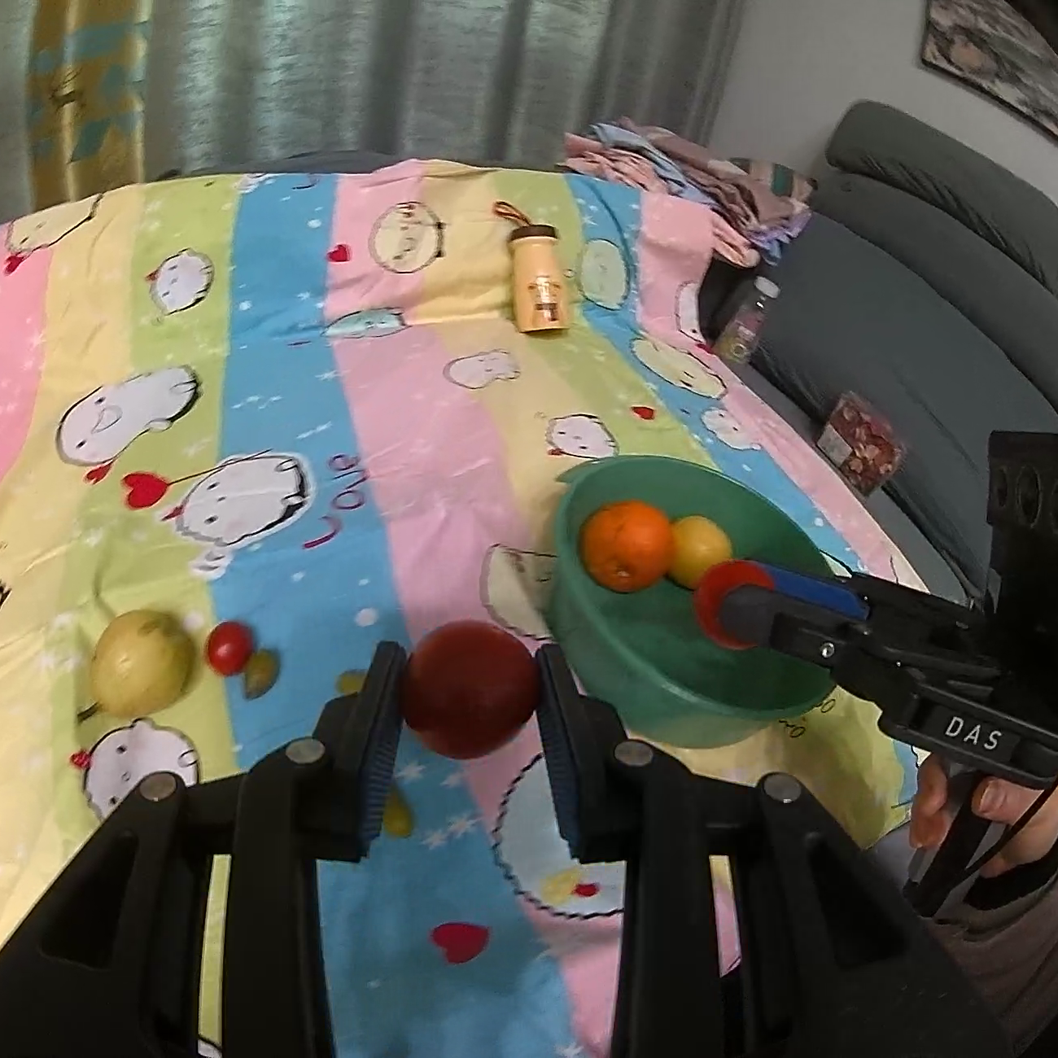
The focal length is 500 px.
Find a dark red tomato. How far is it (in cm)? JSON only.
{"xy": [472, 677], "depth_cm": 10.3}
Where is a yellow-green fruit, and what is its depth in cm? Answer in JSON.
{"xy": [142, 662], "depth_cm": 21.4}
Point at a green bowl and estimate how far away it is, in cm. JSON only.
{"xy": [675, 692], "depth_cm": 20.1}
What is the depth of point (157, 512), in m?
0.32
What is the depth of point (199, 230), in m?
0.43
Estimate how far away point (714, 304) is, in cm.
75.1
